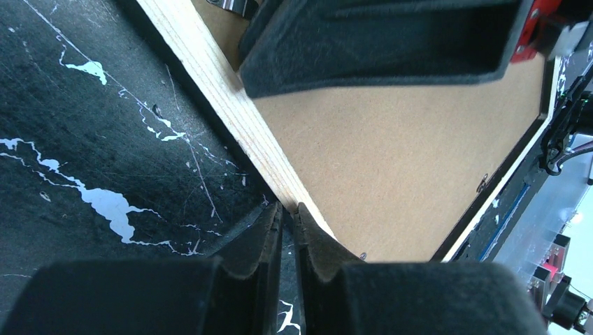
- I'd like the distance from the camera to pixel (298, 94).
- 14.2 cm
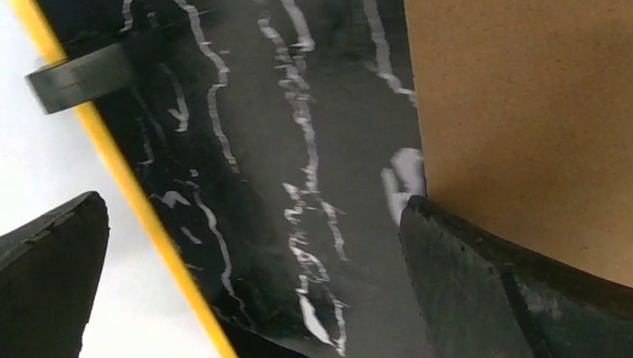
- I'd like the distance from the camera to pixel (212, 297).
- 25.1 cm
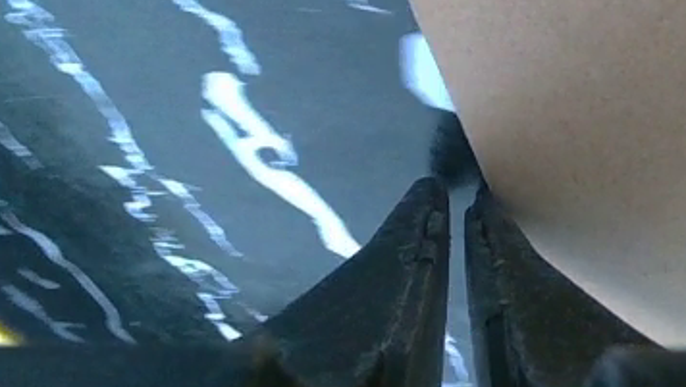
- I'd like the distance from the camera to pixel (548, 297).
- 9.1 cm
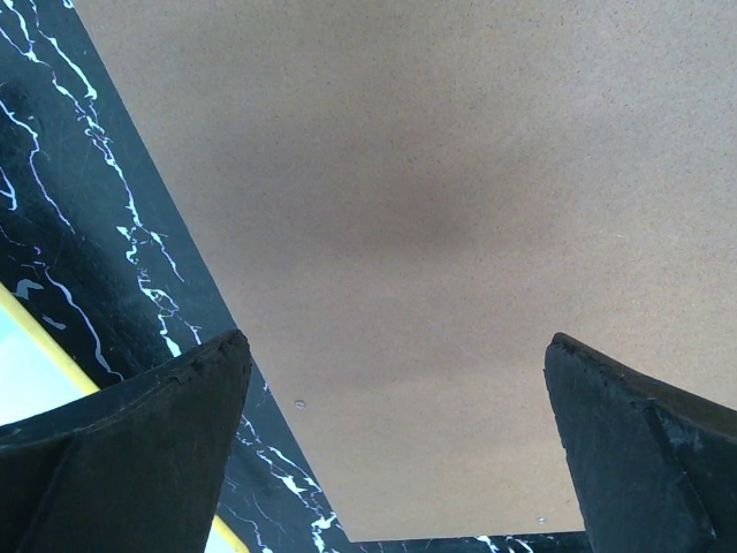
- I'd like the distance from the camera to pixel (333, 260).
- 20.6 cm
